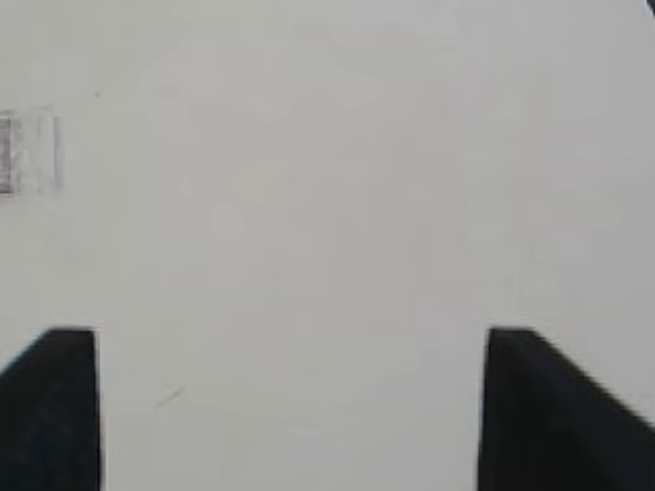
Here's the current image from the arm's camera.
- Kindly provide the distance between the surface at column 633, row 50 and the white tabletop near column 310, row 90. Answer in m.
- 0.133m
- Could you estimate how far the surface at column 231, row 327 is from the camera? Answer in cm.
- 31.2cm
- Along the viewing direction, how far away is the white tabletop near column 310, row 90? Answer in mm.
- 372mm
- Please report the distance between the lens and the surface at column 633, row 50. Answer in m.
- 0.405m
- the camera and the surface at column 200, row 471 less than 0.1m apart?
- no
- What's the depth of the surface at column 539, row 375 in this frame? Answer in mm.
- 106mm
